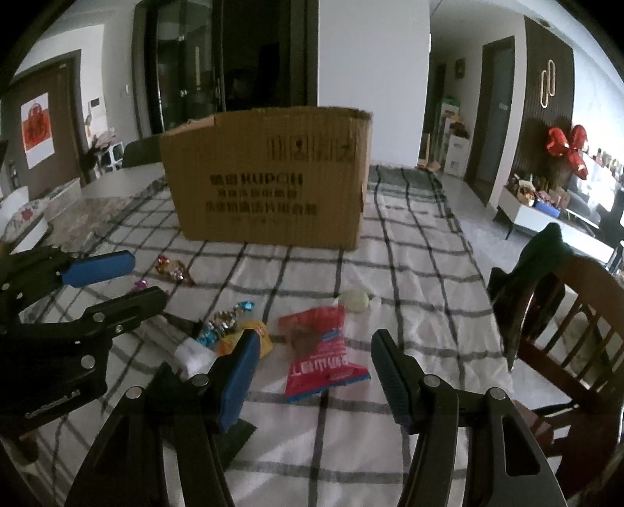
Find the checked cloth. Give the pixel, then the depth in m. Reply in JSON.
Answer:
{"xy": [410, 273], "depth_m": 0.251}

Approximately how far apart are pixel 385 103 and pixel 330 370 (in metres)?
1.363

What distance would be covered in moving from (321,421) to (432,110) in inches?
165.36

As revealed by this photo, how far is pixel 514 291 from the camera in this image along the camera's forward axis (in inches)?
10.89

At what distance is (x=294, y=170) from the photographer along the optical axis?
0.716 ft

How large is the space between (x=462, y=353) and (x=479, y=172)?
3.261 m

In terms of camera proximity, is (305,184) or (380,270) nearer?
(305,184)

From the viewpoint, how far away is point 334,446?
0.413 ft

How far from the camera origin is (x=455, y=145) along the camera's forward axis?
2.576 m

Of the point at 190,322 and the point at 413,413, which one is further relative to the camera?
the point at 190,322

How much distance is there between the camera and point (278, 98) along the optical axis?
1.293 meters

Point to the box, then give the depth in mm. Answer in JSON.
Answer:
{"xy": [269, 179], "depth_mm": 228}

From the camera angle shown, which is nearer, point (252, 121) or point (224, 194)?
point (252, 121)

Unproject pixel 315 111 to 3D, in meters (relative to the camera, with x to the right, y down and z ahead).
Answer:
(-0.001, -0.225, 0.292)

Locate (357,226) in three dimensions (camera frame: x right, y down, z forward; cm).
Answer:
(4.5, -4.6, 25.5)

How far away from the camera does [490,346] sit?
0.555ft

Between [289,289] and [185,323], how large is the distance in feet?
0.349

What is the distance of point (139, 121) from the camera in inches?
52.02

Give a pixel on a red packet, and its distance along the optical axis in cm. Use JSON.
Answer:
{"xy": [321, 351], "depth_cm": 16.0}

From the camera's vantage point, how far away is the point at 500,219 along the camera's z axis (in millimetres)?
1801
